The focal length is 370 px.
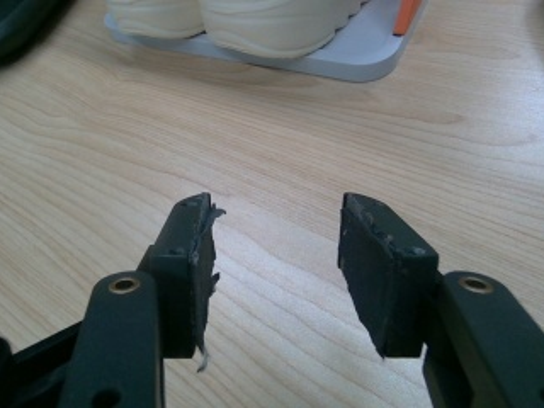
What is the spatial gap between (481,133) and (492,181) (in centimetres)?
2.9

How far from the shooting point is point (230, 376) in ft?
0.483

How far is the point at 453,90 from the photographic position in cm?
21.1

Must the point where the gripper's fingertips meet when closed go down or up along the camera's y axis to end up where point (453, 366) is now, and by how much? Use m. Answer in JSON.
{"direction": "down", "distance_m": 0.022}

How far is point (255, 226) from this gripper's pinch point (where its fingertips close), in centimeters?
7.1

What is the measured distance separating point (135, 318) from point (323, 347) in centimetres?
10.6

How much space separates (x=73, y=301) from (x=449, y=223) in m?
0.180

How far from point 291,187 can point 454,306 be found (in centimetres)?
13.1

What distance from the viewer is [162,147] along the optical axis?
8.78 inches

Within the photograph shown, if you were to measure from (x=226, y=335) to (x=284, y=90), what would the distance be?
5.95 inches

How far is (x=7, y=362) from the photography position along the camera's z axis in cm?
5.4

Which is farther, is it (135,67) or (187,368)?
(135,67)

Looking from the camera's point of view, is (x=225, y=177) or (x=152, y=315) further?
(x=225, y=177)

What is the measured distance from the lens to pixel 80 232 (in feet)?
0.649

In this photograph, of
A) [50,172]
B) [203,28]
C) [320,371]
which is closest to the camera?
[320,371]

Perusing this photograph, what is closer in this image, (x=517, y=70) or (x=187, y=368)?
(x=187, y=368)

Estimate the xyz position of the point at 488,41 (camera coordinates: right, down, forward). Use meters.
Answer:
(0.129, -0.097, 0.228)

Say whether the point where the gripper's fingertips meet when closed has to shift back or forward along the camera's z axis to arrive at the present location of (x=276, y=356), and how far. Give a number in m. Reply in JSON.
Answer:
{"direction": "forward", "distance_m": 0.036}

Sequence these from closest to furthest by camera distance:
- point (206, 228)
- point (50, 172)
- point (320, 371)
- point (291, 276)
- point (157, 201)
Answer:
point (206, 228), point (320, 371), point (291, 276), point (157, 201), point (50, 172)

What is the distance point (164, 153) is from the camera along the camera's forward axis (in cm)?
22.0

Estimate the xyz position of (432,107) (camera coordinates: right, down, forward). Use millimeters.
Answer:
(87, -52, 207)

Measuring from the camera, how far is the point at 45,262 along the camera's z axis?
19.1 centimetres

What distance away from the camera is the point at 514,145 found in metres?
0.186

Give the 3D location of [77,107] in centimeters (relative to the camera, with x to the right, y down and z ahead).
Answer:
(-14.2, -7.0, 25.9)

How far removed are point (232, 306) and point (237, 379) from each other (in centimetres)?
3.0

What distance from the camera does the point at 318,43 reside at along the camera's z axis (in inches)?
8.83

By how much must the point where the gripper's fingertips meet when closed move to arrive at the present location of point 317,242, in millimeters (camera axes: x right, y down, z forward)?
(19, 11, 61)
